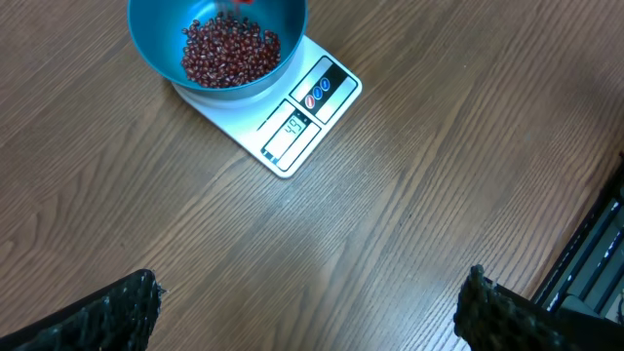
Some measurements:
How far does the hand need to go straight ahead to be even with the display seen at (293, 127)? Round it.
~0.28 m
The display seen at (293, 127), left of the hand or right of it?
left
